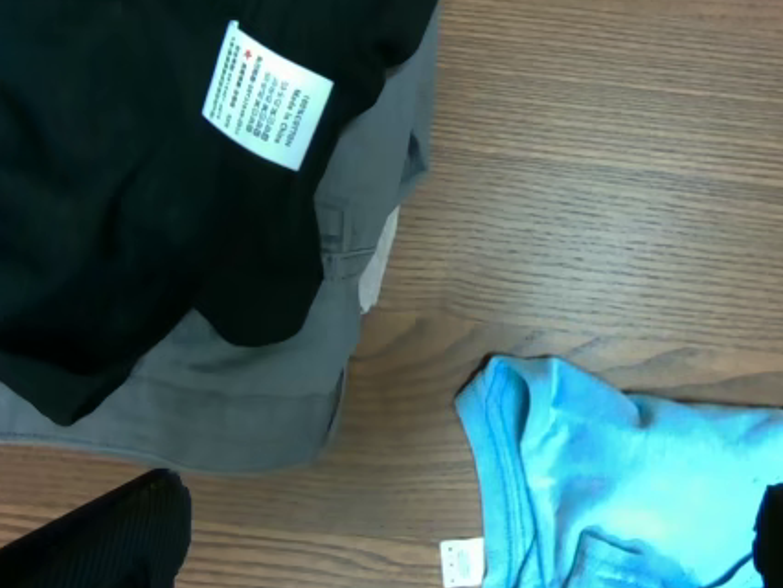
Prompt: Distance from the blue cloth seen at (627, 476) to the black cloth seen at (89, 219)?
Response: 27.2 cm

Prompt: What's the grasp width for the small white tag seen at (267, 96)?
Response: 2.9 cm

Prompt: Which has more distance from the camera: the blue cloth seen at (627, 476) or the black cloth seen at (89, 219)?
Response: the blue cloth

